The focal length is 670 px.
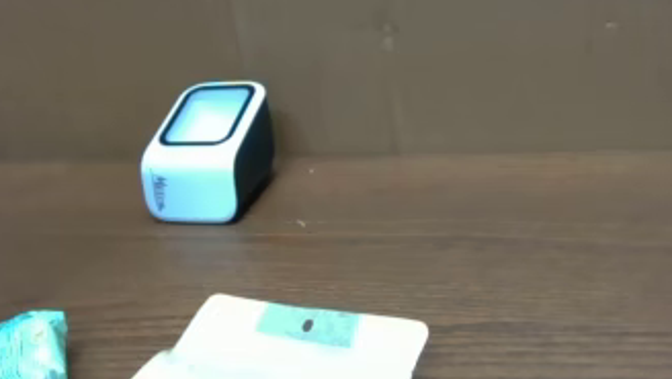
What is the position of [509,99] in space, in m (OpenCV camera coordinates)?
(0.159, -0.083, 0.604)

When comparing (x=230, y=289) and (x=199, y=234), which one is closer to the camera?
(x=230, y=289)

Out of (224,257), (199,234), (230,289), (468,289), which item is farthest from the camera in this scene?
(199,234)

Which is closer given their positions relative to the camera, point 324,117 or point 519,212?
point 519,212

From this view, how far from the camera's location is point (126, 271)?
0.524 metres

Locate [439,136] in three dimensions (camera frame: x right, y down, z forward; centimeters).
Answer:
(10.1, -5.2, 64.2)

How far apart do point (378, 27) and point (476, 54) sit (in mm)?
93

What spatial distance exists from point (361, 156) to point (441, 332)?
294mm

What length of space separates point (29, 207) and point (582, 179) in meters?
0.526

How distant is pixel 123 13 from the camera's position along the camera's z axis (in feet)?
2.251

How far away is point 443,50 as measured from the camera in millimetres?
602

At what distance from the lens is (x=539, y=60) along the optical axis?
0.580 m

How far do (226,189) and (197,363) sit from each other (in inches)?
8.11

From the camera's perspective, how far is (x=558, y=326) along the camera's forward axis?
1.273 feet

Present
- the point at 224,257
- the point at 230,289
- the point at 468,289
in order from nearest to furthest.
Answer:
the point at 468,289
the point at 230,289
the point at 224,257

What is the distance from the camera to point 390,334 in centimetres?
35.6

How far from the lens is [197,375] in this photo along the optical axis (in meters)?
0.361

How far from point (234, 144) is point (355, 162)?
141mm

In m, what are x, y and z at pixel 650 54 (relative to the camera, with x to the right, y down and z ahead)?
(0.266, -0.114, 0.550)

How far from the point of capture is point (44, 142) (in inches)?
31.59

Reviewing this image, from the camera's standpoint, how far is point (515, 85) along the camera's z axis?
1.957 feet

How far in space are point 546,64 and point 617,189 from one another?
0.423 ft

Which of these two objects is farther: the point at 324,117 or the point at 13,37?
the point at 13,37
